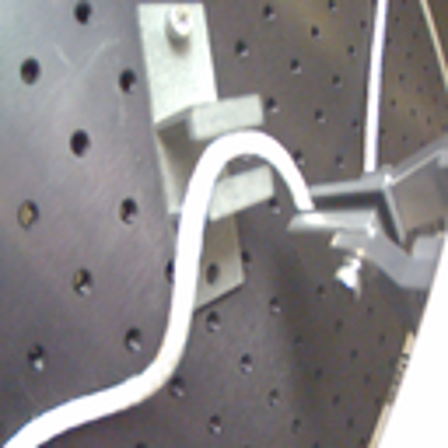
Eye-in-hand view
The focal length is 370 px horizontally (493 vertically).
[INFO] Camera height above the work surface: 12.1 centimetres
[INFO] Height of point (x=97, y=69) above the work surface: 0.0 centimetres
